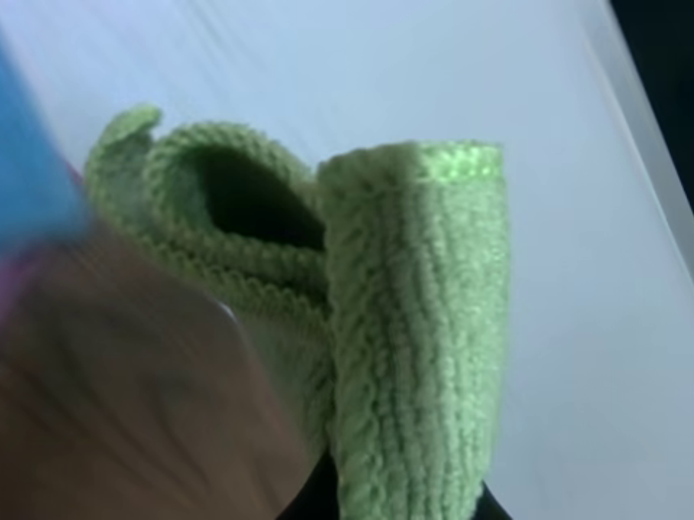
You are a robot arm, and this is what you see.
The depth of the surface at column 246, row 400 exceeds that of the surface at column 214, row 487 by 5.8 centimeters.
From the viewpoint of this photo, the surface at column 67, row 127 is 37.1 centimeters away.
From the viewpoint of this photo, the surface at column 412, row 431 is 6.7 centimeters away.
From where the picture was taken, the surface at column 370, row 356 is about 7.0 centimeters away.
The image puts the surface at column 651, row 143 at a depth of 33.6 centimeters.
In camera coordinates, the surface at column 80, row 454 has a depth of 29.2 centimeters.
